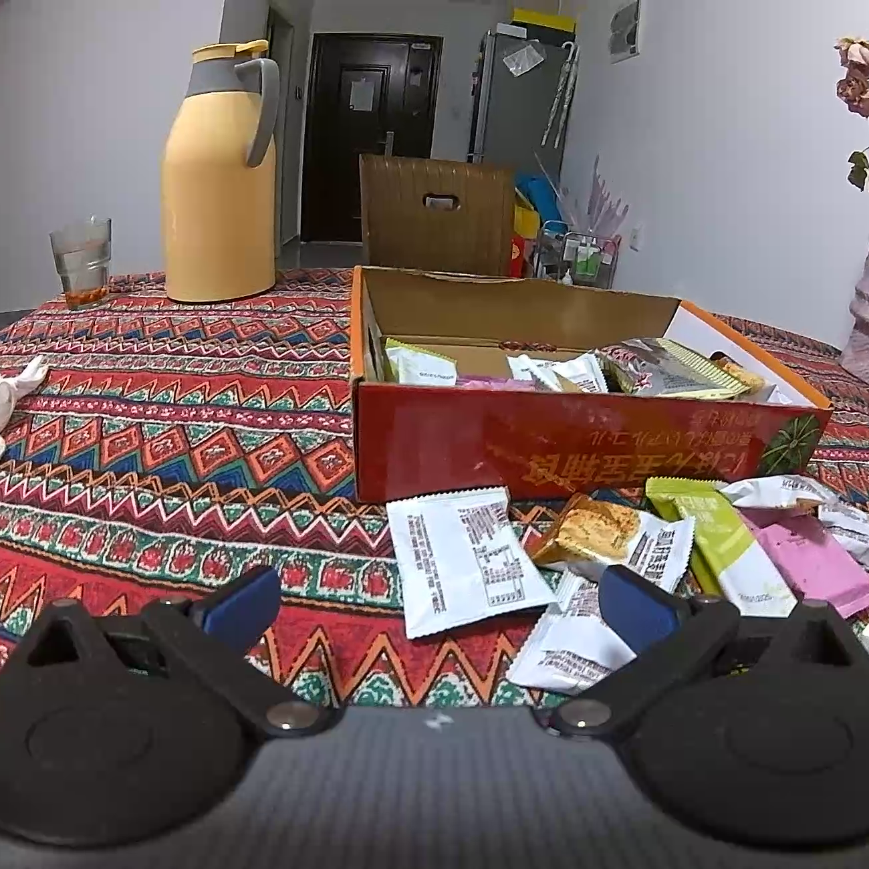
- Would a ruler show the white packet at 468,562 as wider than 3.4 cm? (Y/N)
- Y.
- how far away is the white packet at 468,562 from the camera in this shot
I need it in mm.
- About 213 mm.
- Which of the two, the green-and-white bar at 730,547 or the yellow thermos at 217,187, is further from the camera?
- The yellow thermos.
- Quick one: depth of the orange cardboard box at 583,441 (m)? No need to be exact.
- About 0.25 m.
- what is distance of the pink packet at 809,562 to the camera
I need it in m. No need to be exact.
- About 0.22 m.
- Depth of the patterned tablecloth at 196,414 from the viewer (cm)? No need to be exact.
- About 31 cm.
